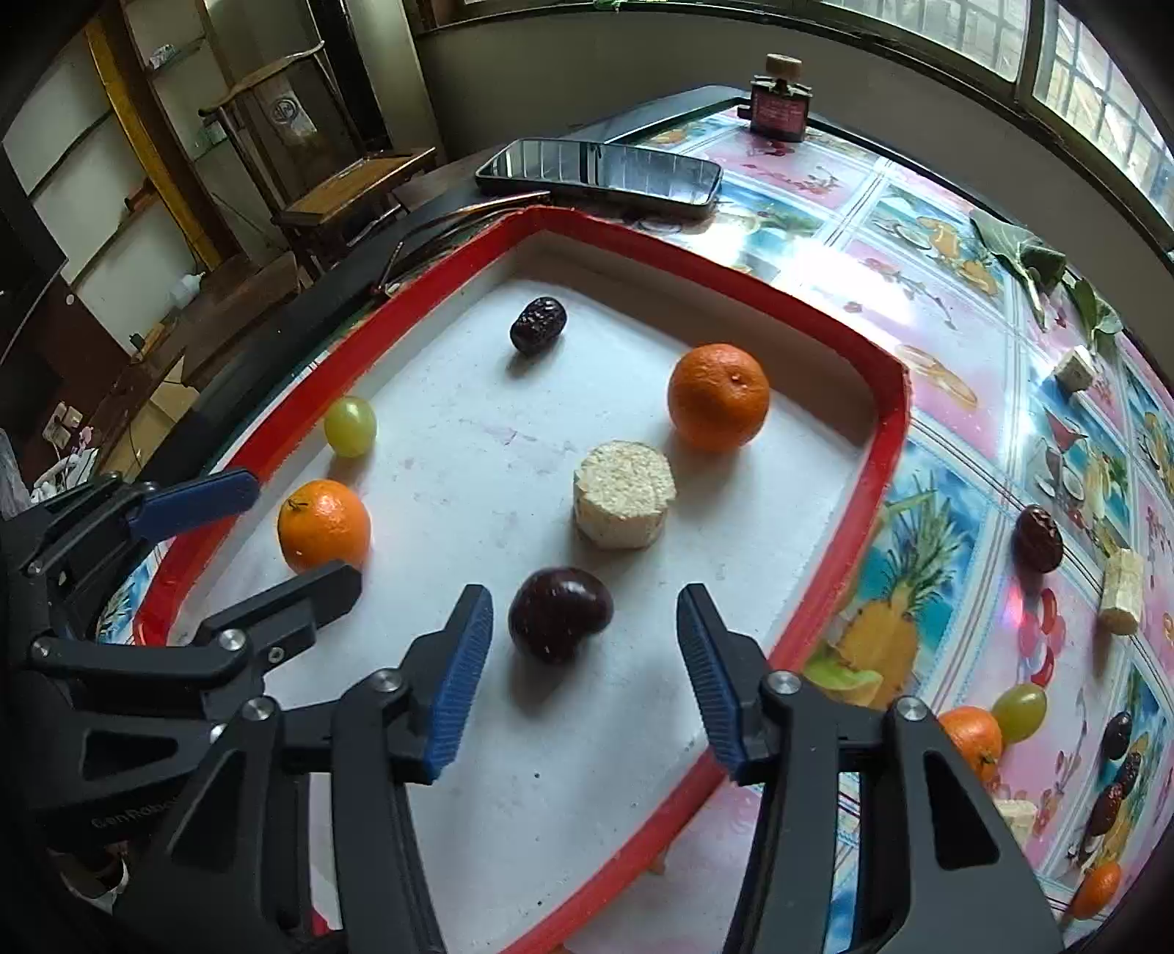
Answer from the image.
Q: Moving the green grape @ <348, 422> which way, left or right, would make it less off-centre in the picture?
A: right
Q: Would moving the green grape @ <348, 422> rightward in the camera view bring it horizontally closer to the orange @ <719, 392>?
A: yes
